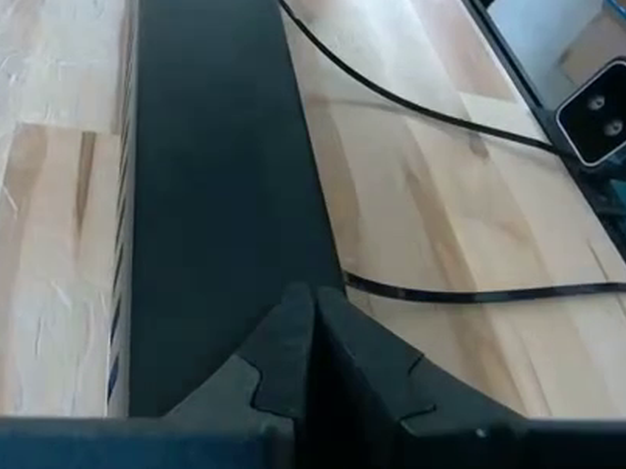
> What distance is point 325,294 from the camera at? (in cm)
10.4cm
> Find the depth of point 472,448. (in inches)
1.7in
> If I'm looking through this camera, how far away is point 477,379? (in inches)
6.6in
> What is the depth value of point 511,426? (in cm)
3.8cm
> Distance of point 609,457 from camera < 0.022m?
no
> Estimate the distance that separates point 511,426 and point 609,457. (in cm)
0.7cm
